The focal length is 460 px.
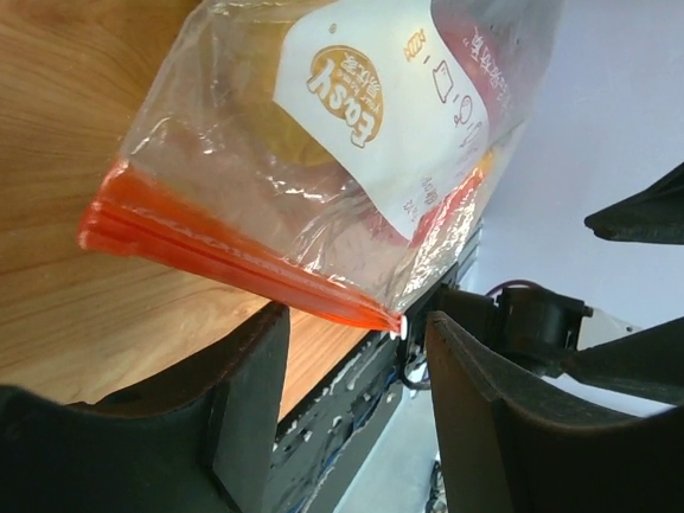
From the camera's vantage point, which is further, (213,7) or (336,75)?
(336,75)

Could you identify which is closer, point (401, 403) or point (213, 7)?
point (213, 7)

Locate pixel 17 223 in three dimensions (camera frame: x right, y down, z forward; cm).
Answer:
(-7.2, -0.7, 10.4)

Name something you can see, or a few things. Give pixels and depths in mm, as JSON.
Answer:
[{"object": "orange zip strip", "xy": [232, 263], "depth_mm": 94}]

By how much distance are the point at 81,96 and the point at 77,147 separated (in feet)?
0.04

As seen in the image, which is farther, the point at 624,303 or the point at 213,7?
the point at 624,303

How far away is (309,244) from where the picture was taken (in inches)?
4.72

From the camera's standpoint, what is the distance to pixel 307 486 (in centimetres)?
29.1

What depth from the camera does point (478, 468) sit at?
81 millimetres

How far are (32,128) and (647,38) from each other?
2.456 feet

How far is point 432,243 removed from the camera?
23.4 centimetres

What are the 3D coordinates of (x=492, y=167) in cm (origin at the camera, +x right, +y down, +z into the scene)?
(7.7, -4.5, 23.4)

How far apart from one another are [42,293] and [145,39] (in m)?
0.07

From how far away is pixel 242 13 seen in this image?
0.08 meters

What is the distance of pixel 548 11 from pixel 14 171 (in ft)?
0.63

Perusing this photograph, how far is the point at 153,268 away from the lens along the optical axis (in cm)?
14.2

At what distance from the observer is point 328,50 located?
9.5cm

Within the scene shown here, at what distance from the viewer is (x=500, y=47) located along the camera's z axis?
0.522ft
